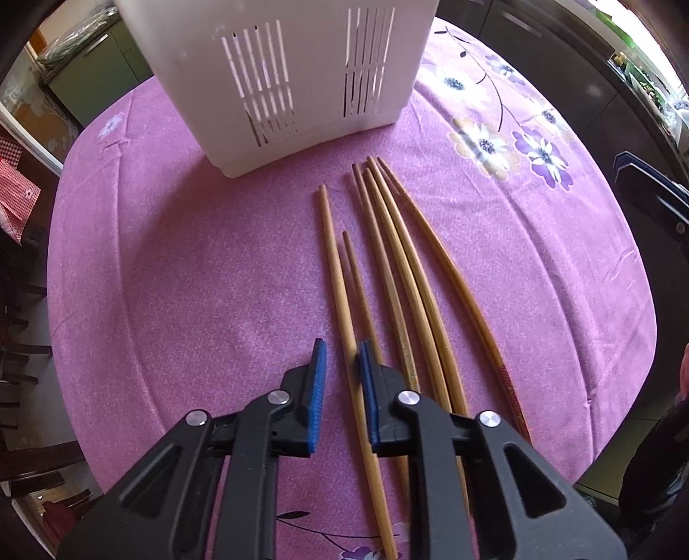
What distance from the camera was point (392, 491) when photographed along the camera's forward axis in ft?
0.369

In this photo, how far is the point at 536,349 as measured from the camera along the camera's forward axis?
0.131m

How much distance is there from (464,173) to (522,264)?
0.073 metres

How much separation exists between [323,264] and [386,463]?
0.114m

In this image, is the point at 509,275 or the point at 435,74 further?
the point at 435,74

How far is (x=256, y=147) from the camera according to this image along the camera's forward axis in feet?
0.441

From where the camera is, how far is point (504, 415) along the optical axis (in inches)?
4.81

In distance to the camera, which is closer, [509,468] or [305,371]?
[509,468]

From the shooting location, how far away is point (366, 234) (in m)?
0.145

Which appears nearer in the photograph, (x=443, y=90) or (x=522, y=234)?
(x=522, y=234)

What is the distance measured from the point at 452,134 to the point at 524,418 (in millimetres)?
205

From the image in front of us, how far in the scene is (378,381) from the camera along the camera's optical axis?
8.8 cm

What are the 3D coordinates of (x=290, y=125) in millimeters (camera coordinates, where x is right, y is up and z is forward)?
(-29, 88, 128)

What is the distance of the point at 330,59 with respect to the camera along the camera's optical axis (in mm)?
92

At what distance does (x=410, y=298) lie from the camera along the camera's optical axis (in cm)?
13.4

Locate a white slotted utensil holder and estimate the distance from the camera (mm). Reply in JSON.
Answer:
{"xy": [284, 77], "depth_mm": 94}

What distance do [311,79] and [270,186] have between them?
2.77 inches

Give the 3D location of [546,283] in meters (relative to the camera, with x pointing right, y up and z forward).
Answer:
(0.140, 0.000, 0.141)
